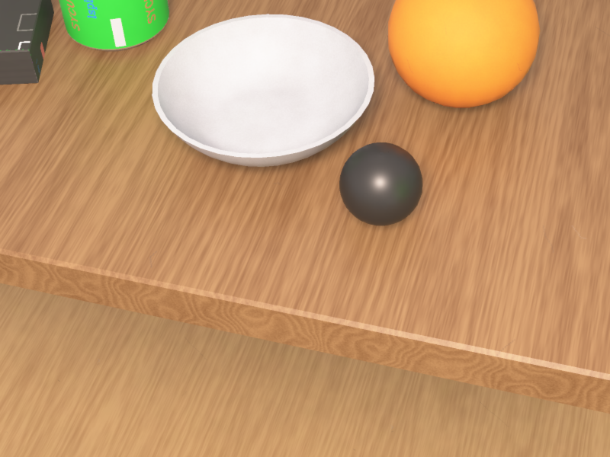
For the bowl at [263, 88] and the ball at [380, 183], which is farther from the camera?
bowl
Can you measure the bowl at [263, 88] to the ball at [380, 183]? [centimetres] Digits only.
13.5
Tell me how far into the scene the point at [251, 322] sits, measured from the camera. [centimetres] Digits only.
55.2
What is the distance between the camera and the point at [24, 218]? [centimetres] Digits only.
58.7
Camera distance of the point at [494, 100]? [centimetres] Digits only.
61.2
How far are the point at [170, 69] and the point at [191, 61] from each other? [centimetres] Digits only.
1.8
In this picture, how far from the camera is the point at [191, 61]? [centimetres] Digits only.
63.5
